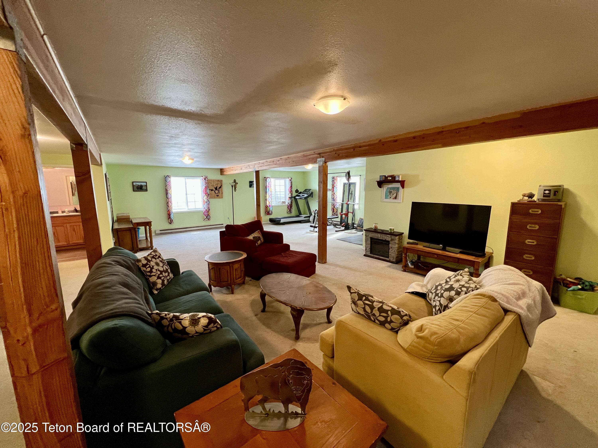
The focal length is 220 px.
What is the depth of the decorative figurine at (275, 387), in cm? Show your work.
Edges: (283, 359), (283, 430)
Actual size ≈ 32.3 cm
Apparent size = 430 − 359 = 71 px
Depth = focal length × actual size ÷ apparent size = 220 × 32.3 ÷ 71 = 100.1 cm
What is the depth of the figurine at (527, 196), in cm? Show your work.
Edges: (517, 200), (535, 200)
Actual size ≈ 27.3 cm
Apparent size = 535 − 517 = 18 px
Depth = focal length × actual size ÷ apparent size = 220 × 27.3 ÷ 18 = 333.7 cm
